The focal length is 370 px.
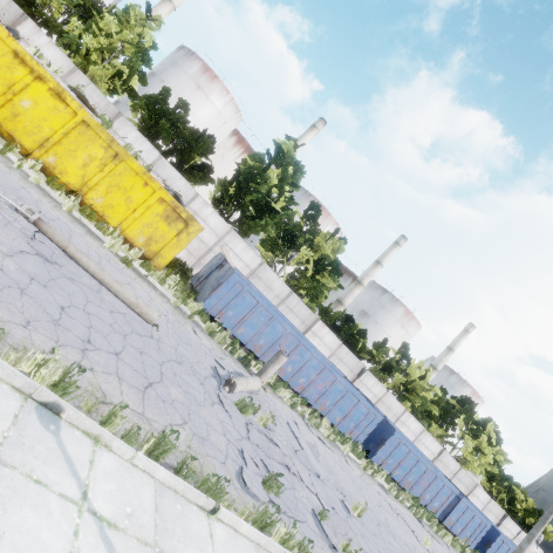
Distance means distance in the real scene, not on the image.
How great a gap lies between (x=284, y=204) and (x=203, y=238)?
21.1 ft

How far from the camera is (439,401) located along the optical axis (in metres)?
38.5

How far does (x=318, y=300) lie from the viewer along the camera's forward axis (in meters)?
34.6

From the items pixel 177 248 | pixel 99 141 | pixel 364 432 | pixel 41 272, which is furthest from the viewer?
pixel 364 432

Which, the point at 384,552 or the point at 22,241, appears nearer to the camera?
the point at 22,241

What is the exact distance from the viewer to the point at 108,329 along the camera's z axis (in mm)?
7813

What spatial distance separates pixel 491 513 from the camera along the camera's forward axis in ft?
122

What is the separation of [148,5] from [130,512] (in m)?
24.1

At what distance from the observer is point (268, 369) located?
1477cm

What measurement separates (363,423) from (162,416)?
1609cm

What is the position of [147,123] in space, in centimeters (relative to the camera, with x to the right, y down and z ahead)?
(-902, -1074, 2545)

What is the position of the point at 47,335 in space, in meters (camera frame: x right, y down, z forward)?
(-3.47, 0.86, 5.93)

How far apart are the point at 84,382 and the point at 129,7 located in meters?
22.3

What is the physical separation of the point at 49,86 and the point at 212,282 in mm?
9593

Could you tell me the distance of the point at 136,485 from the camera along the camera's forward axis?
5.04 metres

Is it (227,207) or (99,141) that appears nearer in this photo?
(99,141)

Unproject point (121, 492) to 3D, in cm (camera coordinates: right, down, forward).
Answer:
(-181, 249, 474)

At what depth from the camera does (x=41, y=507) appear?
377 centimetres

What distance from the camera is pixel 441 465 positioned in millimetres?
33368

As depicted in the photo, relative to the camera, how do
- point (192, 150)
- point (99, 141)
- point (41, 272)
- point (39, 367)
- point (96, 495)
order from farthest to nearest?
point (192, 150), point (99, 141), point (41, 272), point (39, 367), point (96, 495)

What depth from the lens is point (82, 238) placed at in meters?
11.1

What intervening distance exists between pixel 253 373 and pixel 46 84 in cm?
1264
